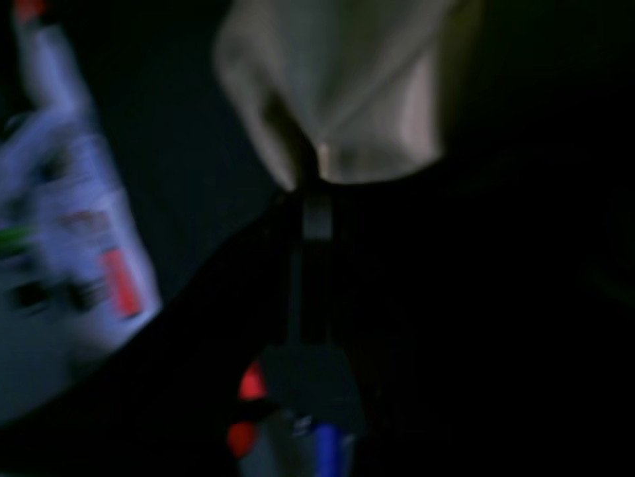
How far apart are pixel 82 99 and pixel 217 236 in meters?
0.225

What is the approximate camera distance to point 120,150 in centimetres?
29.4

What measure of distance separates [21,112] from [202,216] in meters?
0.428

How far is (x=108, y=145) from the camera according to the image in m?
0.311

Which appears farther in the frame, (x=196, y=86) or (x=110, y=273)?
(x=110, y=273)

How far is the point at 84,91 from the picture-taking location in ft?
1.033

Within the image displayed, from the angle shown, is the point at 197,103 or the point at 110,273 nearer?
the point at 197,103

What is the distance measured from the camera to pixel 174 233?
26.7 cm

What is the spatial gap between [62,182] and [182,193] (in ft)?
0.923

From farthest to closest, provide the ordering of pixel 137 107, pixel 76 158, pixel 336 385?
pixel 76 158 → pixel 137 107 → pixel 336 385

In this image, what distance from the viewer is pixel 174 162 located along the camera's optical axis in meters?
0.236

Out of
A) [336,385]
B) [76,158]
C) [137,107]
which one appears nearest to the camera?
[336,385]

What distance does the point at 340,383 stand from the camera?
0.556 feet

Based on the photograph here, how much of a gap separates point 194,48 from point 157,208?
0.133m

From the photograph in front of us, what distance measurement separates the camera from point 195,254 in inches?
9.96

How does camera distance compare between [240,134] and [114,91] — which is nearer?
[240,134]

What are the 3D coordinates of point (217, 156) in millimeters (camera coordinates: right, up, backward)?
(-55, 45, -199)

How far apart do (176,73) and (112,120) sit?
0.402 ft

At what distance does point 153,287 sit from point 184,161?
160mm

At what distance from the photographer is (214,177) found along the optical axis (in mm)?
207

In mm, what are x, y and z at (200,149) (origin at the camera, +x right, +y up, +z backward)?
(-69, 52, -210)

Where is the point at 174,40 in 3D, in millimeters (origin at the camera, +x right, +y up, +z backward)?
(-79, 109, -196)

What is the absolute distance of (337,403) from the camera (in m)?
0.175
